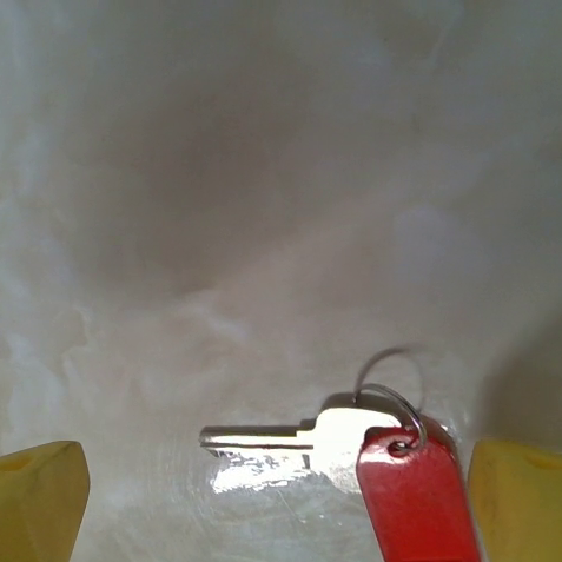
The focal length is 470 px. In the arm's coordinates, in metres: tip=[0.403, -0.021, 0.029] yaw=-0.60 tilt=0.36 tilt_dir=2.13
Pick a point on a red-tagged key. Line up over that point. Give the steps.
Red-tagged key: at (295, 438)
Spot straight below the gripper: (305, 410)
Error right in the picture ≈ -0.002 m
Error up in the picture ≈ -0.009 m
Picture right, in the arm's axes = (cos(yaw), sin(yaw)) = (cos(-0.60), sin(-0.60)) = (0.825, -0.565)
Picture up, in the arm's axes = (-sin(yaw), cos(yaw)) = (0.565, 0.825)
Move = error right · picture right + error up · picture up = -0.002 · (0.825, -0.565) + (-0.009) · (0.565, 0.825) = (-0.007, -0.006) m
Goal = tip + move = (0.403, -0.021) + (-0.007, -0.006) = (0.396, -0.027) m
Distance to move = √((-0.007)² + (-0.006)²) = 0.009 m
Already lined up (within 0.02 m)? 0.009 < 0.02, so yes
